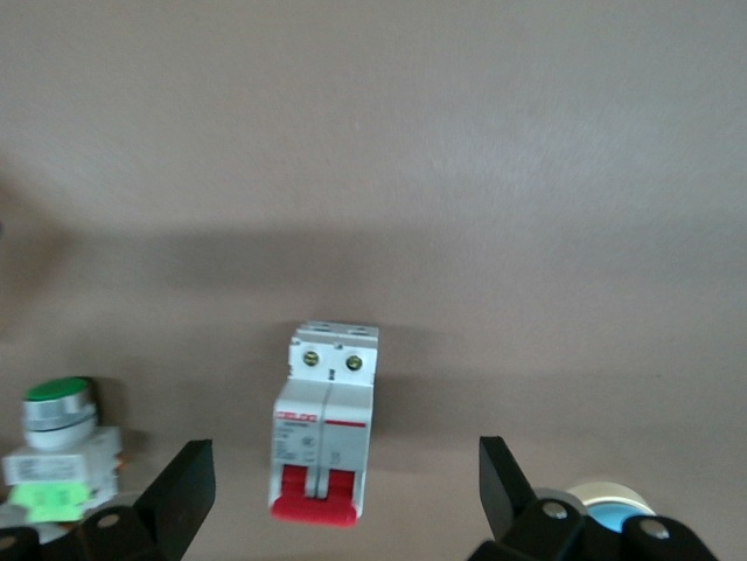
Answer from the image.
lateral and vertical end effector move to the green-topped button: 141 mm to the left; 27 mm down
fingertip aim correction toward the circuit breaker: 8 mm to the left; 7 mm up
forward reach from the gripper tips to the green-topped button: 48 mm
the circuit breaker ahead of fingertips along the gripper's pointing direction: 6 mm
